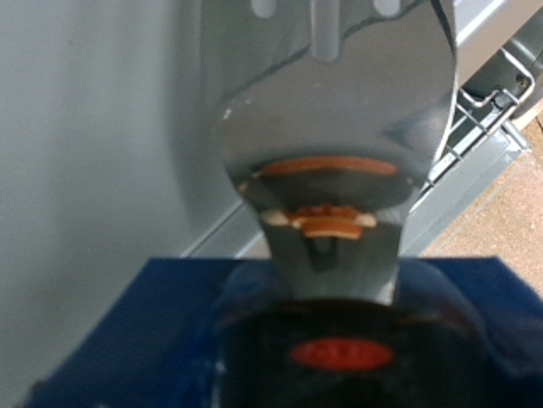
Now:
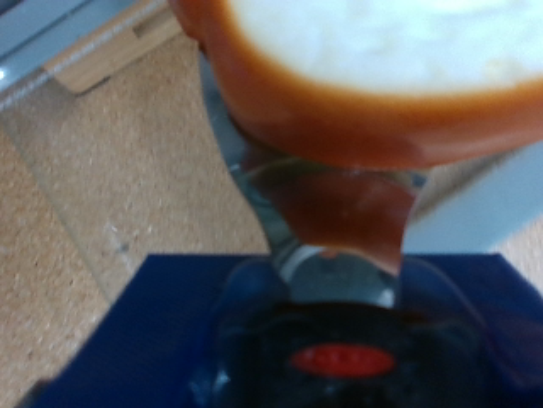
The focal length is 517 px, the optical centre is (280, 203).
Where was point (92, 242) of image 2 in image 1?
out of view
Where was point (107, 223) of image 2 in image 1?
out of view
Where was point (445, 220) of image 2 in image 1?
out of view
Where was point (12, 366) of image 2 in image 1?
out of view
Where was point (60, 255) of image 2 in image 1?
out of view
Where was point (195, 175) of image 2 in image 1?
out of view
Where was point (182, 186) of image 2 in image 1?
out of view
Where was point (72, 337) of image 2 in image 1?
out of view
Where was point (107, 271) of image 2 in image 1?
out of view
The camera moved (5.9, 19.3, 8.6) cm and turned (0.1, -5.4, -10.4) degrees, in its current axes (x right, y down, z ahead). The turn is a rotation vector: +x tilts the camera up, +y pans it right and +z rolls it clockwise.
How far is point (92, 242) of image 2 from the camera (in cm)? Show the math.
Match in image 1: out of view, so can't triangulate
Depth by eye ≈ 25.7 cm
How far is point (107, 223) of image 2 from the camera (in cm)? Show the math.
Match in image 1: out of view, so can't triangulate
Depth by eye ≈ 25.9 cm
